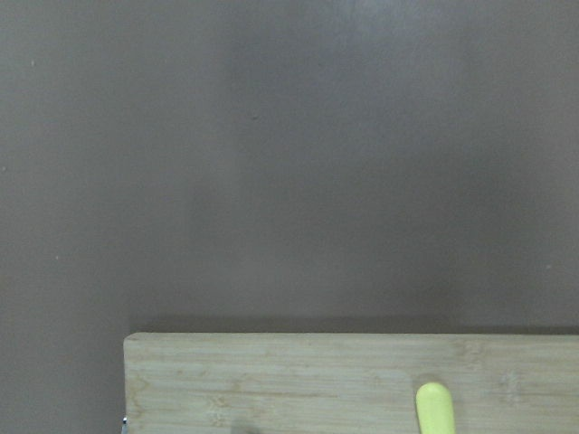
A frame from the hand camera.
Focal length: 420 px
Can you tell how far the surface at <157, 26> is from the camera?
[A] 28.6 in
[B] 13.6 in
B
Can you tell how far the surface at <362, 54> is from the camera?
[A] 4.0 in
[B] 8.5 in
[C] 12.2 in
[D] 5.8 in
C
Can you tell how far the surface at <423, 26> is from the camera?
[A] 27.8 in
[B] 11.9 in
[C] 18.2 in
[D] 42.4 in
B
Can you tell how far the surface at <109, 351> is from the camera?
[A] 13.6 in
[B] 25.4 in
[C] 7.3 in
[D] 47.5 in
A
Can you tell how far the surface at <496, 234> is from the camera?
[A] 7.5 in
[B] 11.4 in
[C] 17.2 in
B
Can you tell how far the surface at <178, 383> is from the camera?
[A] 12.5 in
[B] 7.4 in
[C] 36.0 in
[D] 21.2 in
A
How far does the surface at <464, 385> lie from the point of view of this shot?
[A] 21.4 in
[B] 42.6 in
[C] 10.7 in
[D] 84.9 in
C
